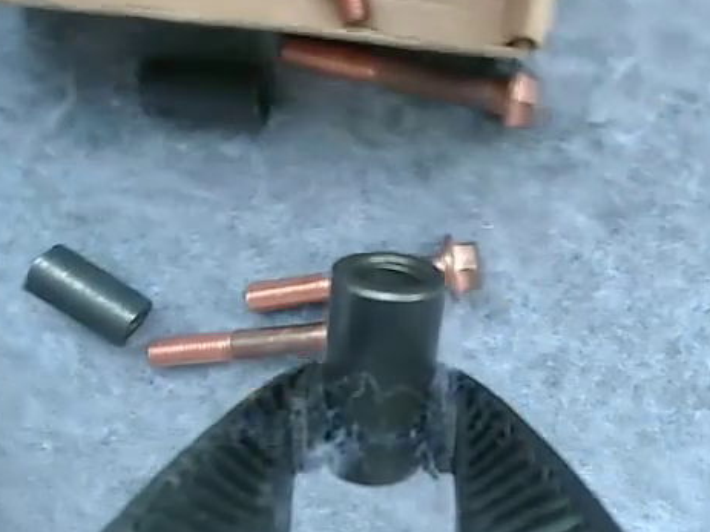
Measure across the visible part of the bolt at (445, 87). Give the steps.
True size ≈ 7.2 cm
Edge pixels: (285, 62), (537, 102)
Apparent size = √((537 - 285)² + (102 - 62)²) = 255 px
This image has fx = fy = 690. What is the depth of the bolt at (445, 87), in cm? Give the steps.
Depth = focal length × true size / apparent size = 690 × 7.2 / 255 = 19.5 cm
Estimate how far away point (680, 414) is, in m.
0.223
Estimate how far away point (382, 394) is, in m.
0.109
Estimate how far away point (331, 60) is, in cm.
19.5
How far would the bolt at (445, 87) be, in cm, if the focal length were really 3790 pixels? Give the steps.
Depth = focal length × true size / apparent size = 3790 × 7.2 / 255 = 107.0 cm
